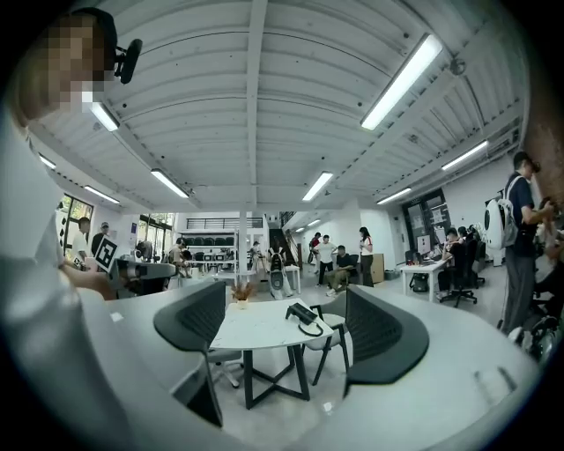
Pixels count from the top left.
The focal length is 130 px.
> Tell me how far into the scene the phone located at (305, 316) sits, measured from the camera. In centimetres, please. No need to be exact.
About 77 centimetres.
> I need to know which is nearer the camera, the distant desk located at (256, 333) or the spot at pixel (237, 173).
the distant desk located at (256, 333)
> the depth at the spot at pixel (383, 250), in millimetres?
Roughly 3843 millimetres from the viewpoint.
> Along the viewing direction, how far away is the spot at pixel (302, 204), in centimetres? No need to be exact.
Roughly 475 centimetres.
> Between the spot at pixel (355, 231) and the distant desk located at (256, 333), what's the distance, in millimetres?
About 4415 millimetres, straight-line.
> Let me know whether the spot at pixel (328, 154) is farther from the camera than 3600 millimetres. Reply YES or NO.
NO
